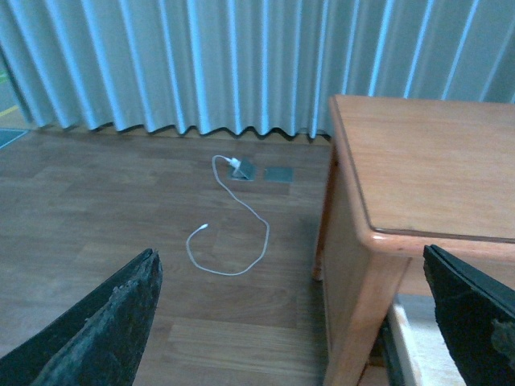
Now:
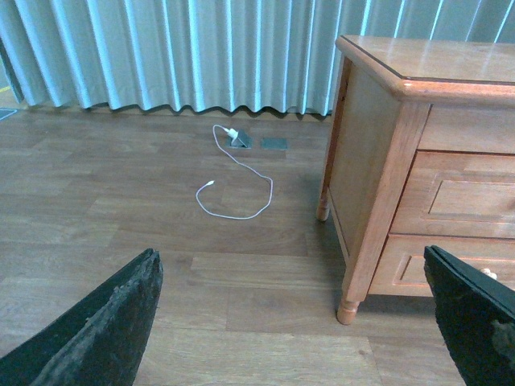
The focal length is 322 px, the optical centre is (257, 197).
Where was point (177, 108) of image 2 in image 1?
[182, 131]
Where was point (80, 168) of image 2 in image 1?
[76, 204]
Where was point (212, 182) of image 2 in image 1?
[206, 224]
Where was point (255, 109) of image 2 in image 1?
[262, 132]
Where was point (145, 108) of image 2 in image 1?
[150, 130]
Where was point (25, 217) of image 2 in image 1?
[11, 265]
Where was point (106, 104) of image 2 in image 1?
[112, 124]
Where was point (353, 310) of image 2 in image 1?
out of view
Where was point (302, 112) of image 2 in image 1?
[313, 136]
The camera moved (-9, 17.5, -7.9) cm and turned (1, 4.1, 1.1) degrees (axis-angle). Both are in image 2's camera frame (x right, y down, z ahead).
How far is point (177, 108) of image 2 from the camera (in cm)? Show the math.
Same point in image 1: (182, 131)
Lens distortion: small
With the camera's turn undone = (182, 131) rotated by (-1, -4.1, -1.1) degrees = (156, 137)
Parallax in y = 137 - 108 = 29 px
Pixels from centre = 137 - 197 = -60 px
Depth = (focal length * move down - pixels from centre * move ahead) / parallax = (322 * 17.5 - (-60) * (-7.9)) / 29 = (5635 - 474) / 29 = 5161 / 29 = 178.0 cm
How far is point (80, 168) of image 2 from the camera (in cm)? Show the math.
Same point in image 1: (76, 204)
Lens distortion: small
With the camera's turn undone = (76, 204) rotated by (-1, -4.1, -1.1) degrees = (44, 214)
Parallax in y = 214 - 168 = 46 px
Pixels from centre = 214 - 197 = 17 px
Depth = (focal length * move down - pixels from centre * move ahead) / parallax = (322 * 17.5 - 17 * (-7.9)) / 46 = (5635 - (-134.3)) / 46 = 5769.3 / 46 = 125.4 cm
